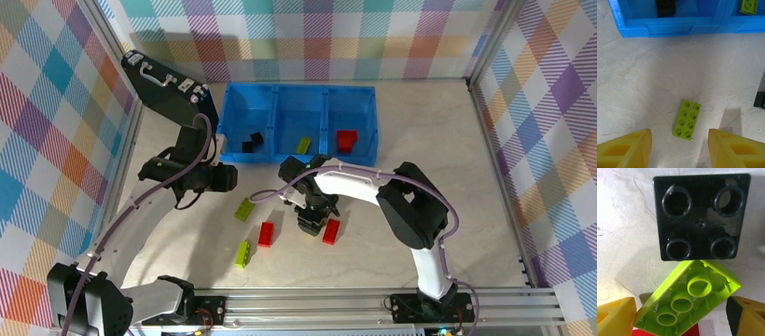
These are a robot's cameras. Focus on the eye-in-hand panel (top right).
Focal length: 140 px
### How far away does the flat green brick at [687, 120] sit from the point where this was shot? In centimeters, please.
22.9 cm.

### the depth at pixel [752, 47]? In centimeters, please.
28.1 cm.

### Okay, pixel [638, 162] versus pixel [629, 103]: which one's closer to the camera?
Pixel [638, 162].

